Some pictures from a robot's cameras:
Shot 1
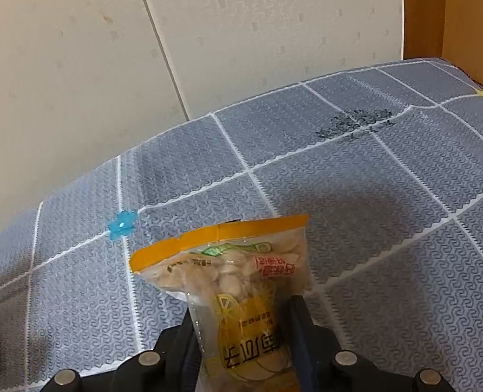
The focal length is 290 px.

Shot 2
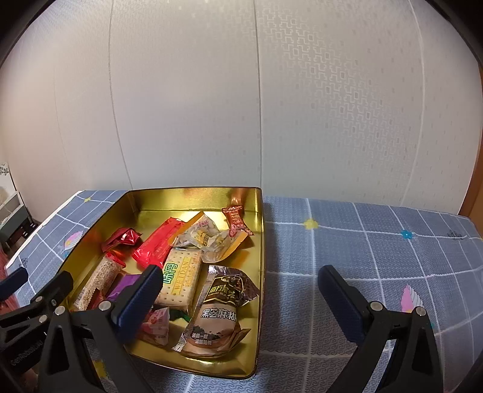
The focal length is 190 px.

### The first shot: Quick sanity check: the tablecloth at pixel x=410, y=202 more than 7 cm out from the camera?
yes

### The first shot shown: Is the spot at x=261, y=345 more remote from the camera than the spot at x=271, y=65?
no

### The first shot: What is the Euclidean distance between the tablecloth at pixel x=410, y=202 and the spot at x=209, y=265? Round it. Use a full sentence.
Taking depth into account, the tablecloth at pixel x=410, y=202 and the spot at x=209, y=265 are 14 cm apart.

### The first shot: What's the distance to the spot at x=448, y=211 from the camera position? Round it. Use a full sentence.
Looking through the camera, the spot at x=448, y=211 is about 15 cm away.

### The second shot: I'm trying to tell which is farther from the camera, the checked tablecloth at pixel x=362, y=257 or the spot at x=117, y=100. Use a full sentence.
Comparing the spot at x=117, y=100 and the checked tablecloth at pixel x=362, y=257, the more distant object is the spot at x=117, y=100.

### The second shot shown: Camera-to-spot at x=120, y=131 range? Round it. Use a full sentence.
Relative to the camera, the spot at x=120, y=131 sits at a depth of 41 cm.

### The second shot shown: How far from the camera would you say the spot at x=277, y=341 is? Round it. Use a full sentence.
The distance between the camera and the spot at x=277, y=341 comes out to 15 cm.

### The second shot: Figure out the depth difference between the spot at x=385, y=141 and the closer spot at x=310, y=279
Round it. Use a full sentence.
Depth-wise, the spot at x=385, y=141 exceeds the spot at x=310, y=279 by 8 cm.

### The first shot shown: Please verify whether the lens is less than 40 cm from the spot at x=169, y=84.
yes

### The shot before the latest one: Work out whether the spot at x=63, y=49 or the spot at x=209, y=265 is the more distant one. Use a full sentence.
Out of the spot at x=63, y=49 and the spot at x=209, y=265, the one further from the camera is the spot at x=63, y=49.

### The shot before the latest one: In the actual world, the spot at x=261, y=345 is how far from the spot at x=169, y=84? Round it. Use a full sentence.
The spot at x=261, y=345 and the spot at x=169, y=84 are 28 cm apart.

